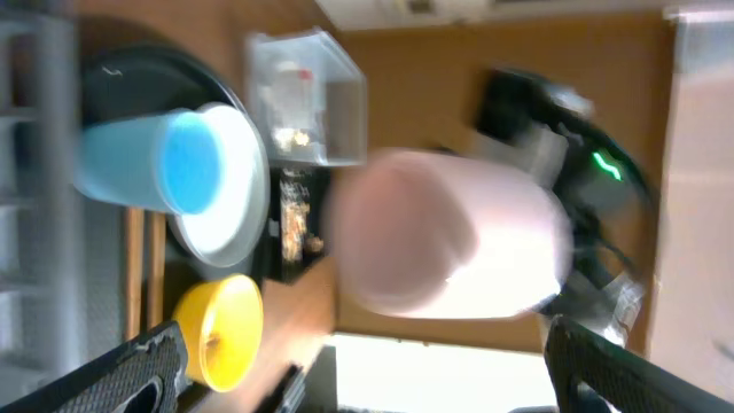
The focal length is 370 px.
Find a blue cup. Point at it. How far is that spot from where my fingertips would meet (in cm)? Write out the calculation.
Where the fingertips would meet: at (364, 338), depth ≈ 9.5 cm
Blue cup: at (149, 158), depth ≈ 24.3 cm
Forward = object depth − fingertip depth = 24.3 − 9.5 = 14.8 cm
Right of the fingertips ≈ -14.2 cm
Down from the fingertips ≈ -6.5 cm
Straight-line distance = √(forward² + right² + down²) = √(14.8² + (-14.2)² + (-6.5)²) = 21.5 cm
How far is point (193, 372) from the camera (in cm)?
37.3
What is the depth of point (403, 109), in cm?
90.5
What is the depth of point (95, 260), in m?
0.286
